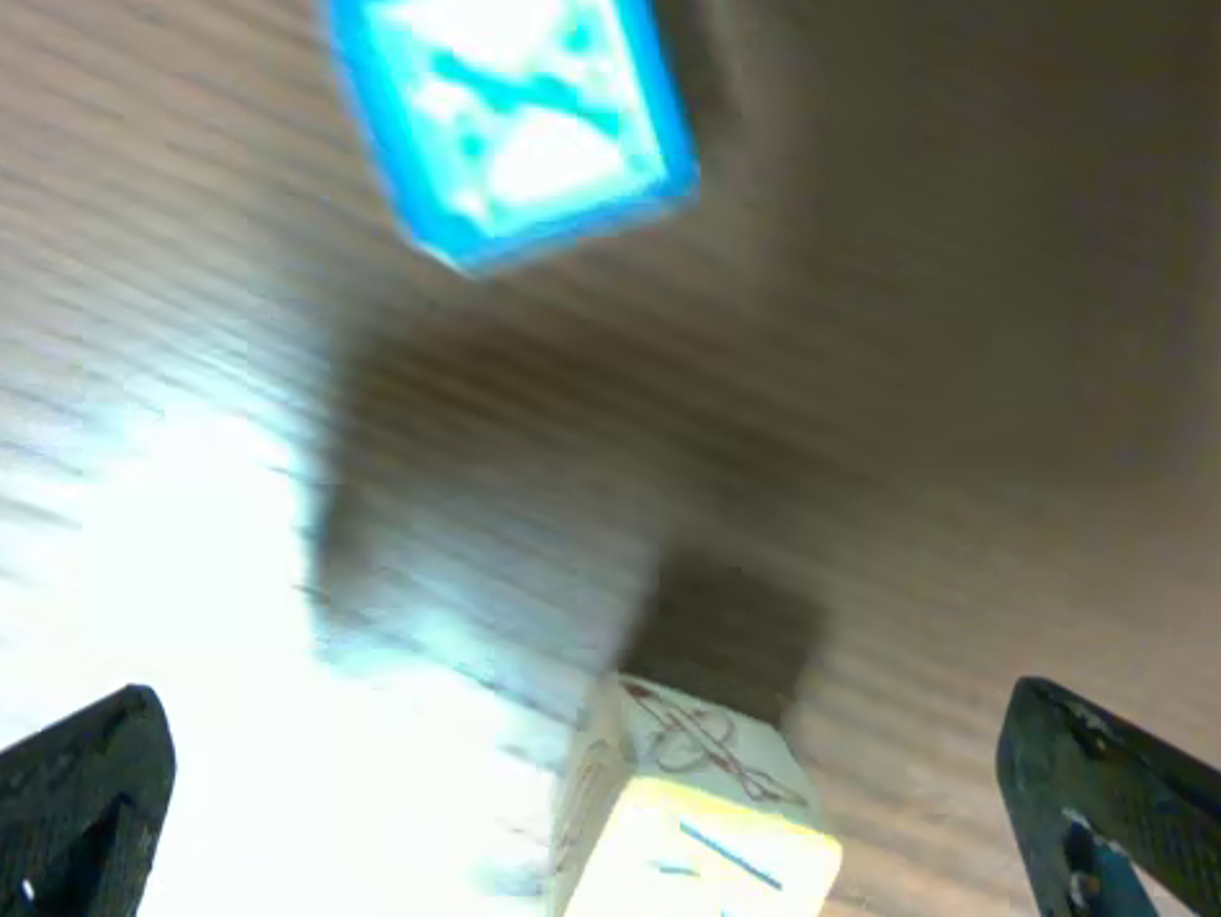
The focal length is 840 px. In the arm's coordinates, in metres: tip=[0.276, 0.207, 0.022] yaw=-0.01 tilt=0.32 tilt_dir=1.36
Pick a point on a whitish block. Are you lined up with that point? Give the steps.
Whitish block: pixel (694, 794)
Spot straight below the gripper: (554, 652)
Gap right in the image ≈ 0.015 m
Gap up in the image ≈ -0.008 m
Image right, in the arm's axes = (cos(yaw), sin(yaw)) = (cos(-0.01), sin(-0.01)) = (1.000, -0.010)
Image up, in the arm's axes = (-sin(yaw), cos(yaw)) = (0.010, 1.000)
Move = gap right × image right + gap up × image up = 0.015 × (1.000, -0.010) + (-0.008) × (0.010, 1.000) = (0.015, -0.008) m
New position = tip + move = (0.276, 0.207) + (0.015, -0.008) = (0.291, 0.199) m
Distance to move = √(0.015² + (-0.008)²) = 0.017 m
Lined up (within 0.02 m)? 0.017 < 0.02, so yes
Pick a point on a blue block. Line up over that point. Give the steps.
Blue block: pixel (513, 119)
Spot straight below the gripper: (554, 652)
Gap right in the image ≈ -0.006 m
Gap up in the image ≈ 0.070 m
Image right, in the arm's axes = (cos(yaw), sin(yaw)) = (cos(-0.01), sin(-0.01)) = (1.000, -0.010)
Image up, in the arm's axes = (-sin(yaw), cos(yaw)) = (0.010, 1.000)
Move = gap right × image right + gap up × image up = -0.006 × (1.000, -0.010) + 0.070 × (0.010, 1.000) = (-0.005, 0.070) m
New position = tip + move = (0.276, 0.207) + (-0.005, 0.070) = (0.271, 0.277) m
Distance to move = √((-0.005)² + 0.070²) = 0.070 m
Lined up before the move (within 0.02 m)? 0.070 ≥ 0.02, so no
